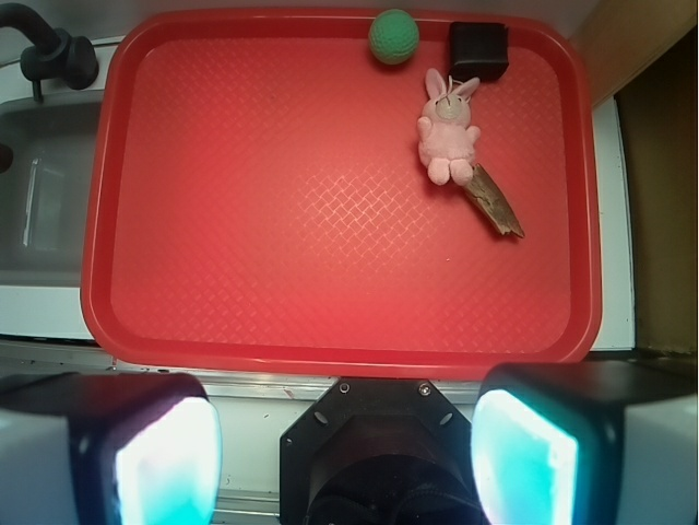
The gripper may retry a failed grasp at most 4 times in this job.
[request] The small black block @ x=480, y=49 to the red tray @ x=252, y=241, how far in inches? Format: JSON
[reply] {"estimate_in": 9.5}
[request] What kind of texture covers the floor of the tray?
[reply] The tray's floor has a raised, woven-looking crosshatch texture.
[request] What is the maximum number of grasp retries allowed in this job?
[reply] The gripper may retry a failed grasp at most 4 times.
[request] How far does the red tray @ x=252, y=241 lie from the point of view of this shot in inches? Format: JSON
[reply] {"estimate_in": 11.6}
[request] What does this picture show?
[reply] It shows a robot gripper's view of a red tray with a few small objects near its upper right corner.
[request] Could you estimate how far the brown wood scrap @ x=495, y=201 is from the camera in inches? Format: JSON
[reply] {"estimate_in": 10.7}
[request] Camera-to-surface at x=339, y=85 range in inches? Format: JSON
[reply] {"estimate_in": 12.0}
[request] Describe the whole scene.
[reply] A red tray holds a green ball, a black block, a pink plush rabbit and a piece of brown wood, all gathered toward its upper right. A grey sink with a dark faucet is to the left, and a brown surface is to the right. The gripper's two glowing fingers and a dark mount show along the bottom edge.
